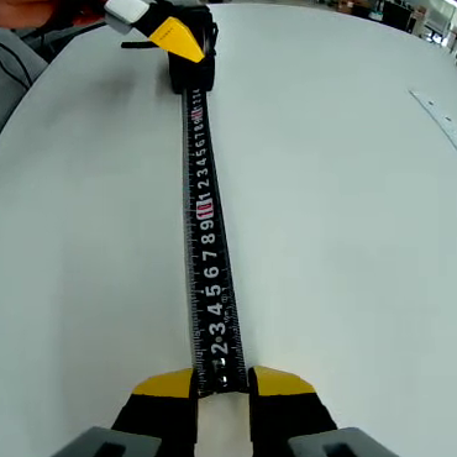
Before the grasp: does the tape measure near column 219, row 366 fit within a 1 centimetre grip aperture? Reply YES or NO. NO
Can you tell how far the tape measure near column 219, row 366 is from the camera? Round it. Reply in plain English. The tape measure near column 219, row 366 appears at a camera distance of 4 inches.
